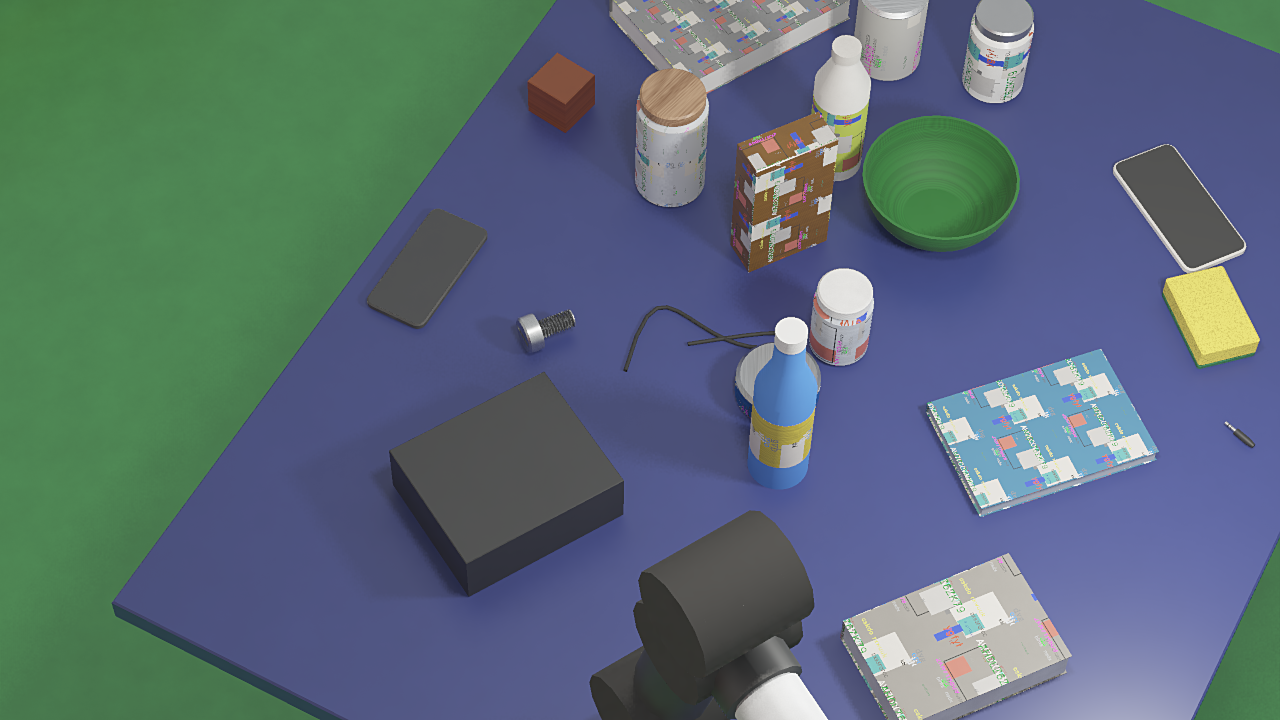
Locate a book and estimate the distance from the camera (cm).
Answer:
[1041, 432], 273.1 cm

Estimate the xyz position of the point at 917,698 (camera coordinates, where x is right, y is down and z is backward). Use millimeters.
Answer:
(256, 312, -2544)

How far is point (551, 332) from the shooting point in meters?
2.79

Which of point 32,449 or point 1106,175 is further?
point 32,449

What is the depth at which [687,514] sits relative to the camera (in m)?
2.69

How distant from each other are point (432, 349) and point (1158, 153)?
80.5 cm

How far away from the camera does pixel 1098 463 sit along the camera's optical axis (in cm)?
271.2

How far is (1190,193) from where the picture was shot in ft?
9.55

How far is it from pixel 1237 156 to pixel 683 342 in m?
0.64

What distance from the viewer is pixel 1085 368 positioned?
9.104 feet

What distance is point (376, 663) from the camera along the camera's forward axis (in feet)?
8.51

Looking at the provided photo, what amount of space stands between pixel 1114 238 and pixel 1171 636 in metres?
0.47

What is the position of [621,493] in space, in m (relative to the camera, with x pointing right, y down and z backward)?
(-0.018, 0.128, -2.654)

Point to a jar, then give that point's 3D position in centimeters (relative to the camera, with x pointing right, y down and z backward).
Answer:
(841, 317), at (19.9, -4.2, -271.9)

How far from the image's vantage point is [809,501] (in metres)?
2.70

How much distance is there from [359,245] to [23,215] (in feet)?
1.54

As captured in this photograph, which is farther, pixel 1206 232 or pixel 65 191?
pixel 65 191

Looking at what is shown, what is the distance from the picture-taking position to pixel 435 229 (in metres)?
2.87
